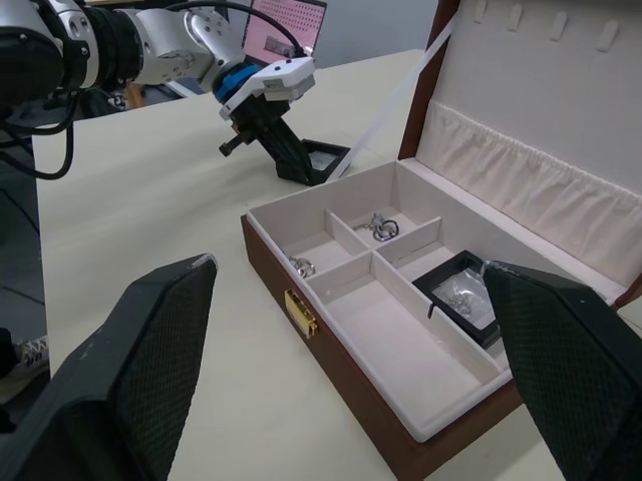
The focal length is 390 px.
Operator: Given the spot at column 312, row 347 and the spot at column 496, row 459, return the one closer to the camera.
1. the spot at column 312, row 347 2. the spot at column 496, row 459
Robot: 2
Operator: If I drew a straight line from the spot at column 432, row 249 to the spot at column 496, row 459, how long would it be?
1. 18 centimeters 2. 8 centimeters
Robot: 1
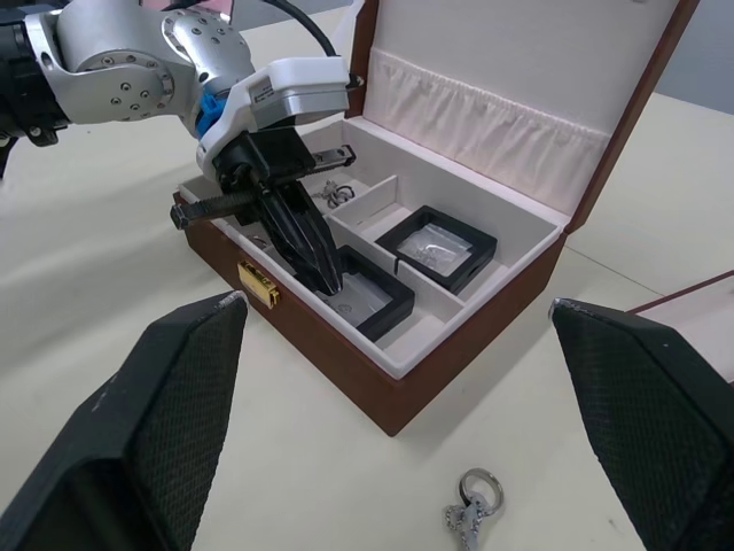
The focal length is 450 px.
Operator: Given the spot at column 583, row 21 and the spot at column 460, row 78, return the one closer to the camera.
1. the spot at column 460, row 78 2. the spot at column 583, row 21
Robot: 2
Operator: If I drew a straight line from the spot at column 458, row 405 to the spot at column 583, row 21, how long would it be?
1. 12 centimeters 2. 24 centimeters
Robot: 2
